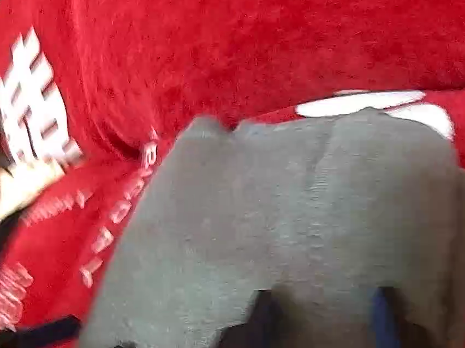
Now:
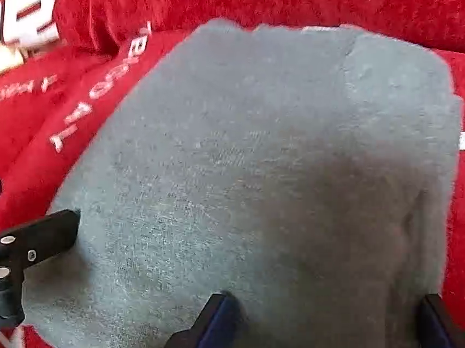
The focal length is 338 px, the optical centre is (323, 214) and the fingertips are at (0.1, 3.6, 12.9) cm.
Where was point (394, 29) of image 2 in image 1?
[397, 81]
